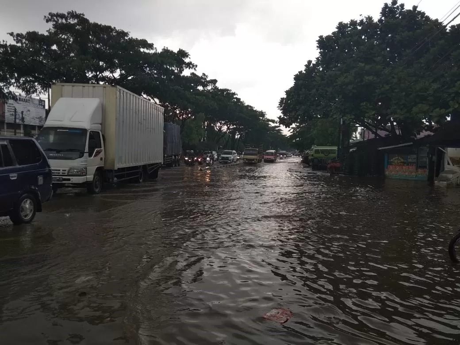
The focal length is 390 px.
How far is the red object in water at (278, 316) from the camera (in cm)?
393.9
